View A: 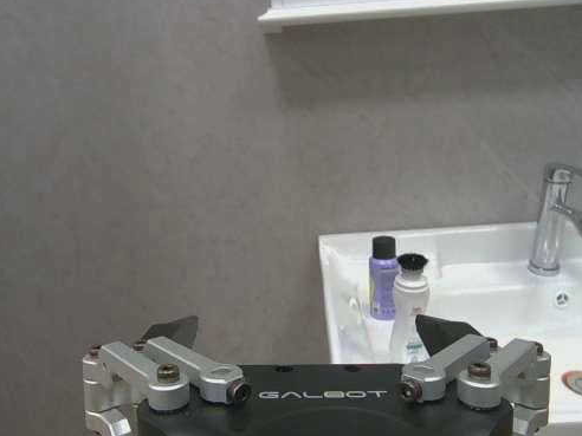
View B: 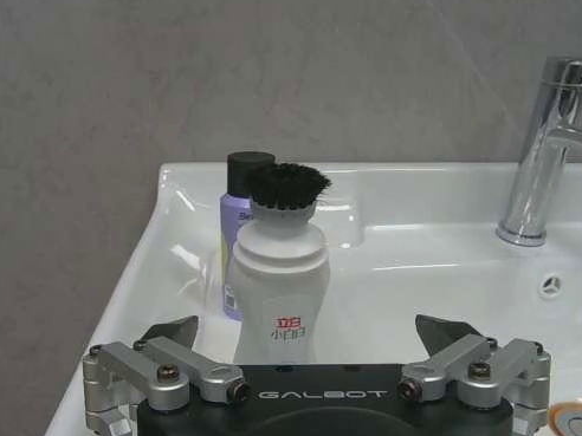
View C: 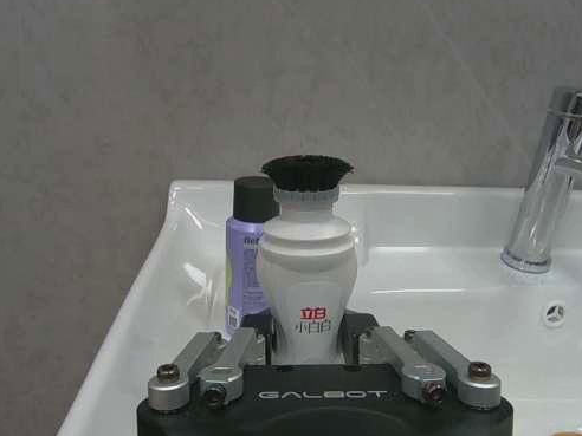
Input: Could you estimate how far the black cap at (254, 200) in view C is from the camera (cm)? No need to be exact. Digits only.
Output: 33
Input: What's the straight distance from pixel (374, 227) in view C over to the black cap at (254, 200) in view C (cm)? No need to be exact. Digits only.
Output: 24
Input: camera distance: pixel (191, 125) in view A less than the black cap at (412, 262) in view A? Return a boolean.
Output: false
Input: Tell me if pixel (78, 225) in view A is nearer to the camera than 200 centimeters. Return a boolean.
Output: true
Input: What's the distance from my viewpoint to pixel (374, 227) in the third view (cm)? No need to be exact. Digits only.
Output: 53
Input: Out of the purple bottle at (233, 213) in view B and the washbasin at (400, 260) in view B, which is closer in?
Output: purple bottle
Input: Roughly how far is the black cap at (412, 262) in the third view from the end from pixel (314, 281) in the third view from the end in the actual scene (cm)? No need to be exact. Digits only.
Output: 39
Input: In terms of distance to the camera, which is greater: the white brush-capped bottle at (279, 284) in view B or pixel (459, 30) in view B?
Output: pixel (459, 30) in view B
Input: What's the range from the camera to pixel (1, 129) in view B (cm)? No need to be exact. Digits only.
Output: 48
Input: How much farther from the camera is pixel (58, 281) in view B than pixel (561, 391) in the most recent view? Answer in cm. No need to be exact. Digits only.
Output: 7
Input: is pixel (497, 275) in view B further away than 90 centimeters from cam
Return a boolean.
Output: false
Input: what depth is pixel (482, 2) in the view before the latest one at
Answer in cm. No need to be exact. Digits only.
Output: 50
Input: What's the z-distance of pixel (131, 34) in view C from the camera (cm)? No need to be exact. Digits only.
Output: 47
